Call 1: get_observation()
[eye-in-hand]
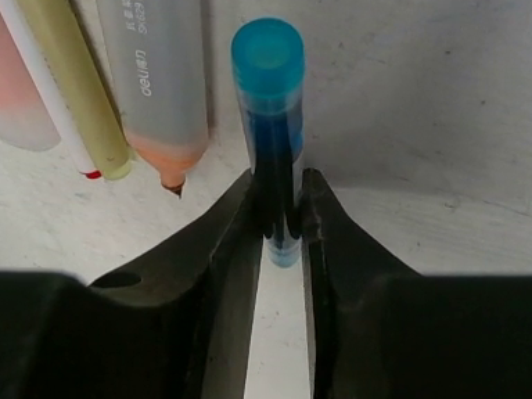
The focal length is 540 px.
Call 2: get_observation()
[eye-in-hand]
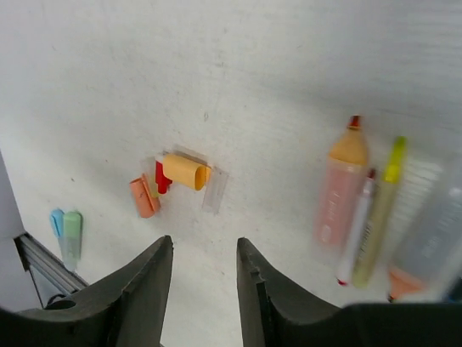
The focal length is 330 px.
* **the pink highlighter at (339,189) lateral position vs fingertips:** 81 millimetres right
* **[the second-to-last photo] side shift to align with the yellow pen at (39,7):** 57 millimetres left
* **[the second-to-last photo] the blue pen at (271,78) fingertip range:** 66 millimetres
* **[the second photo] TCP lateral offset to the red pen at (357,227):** 96 millimetres right
